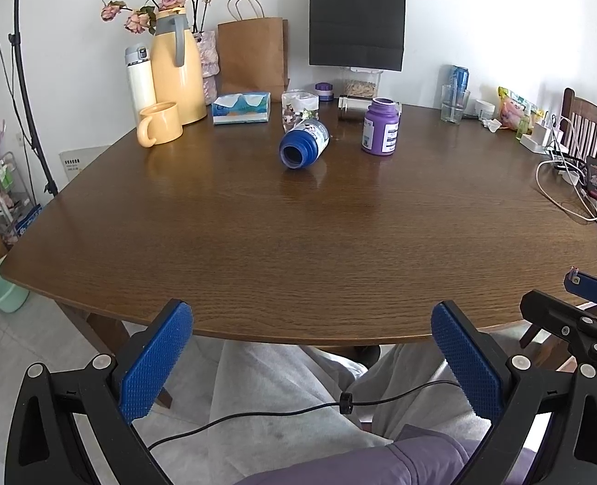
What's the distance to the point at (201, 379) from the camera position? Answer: 91.3 cm.
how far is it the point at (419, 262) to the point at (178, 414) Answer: Straight line: 96.5 cm.
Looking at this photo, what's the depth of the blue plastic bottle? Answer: I'd estimate 40.3 cm.
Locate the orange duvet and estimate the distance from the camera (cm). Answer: I can't spot any orange duvet.
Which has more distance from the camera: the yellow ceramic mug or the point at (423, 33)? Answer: The point at (423, 33) is more distant.
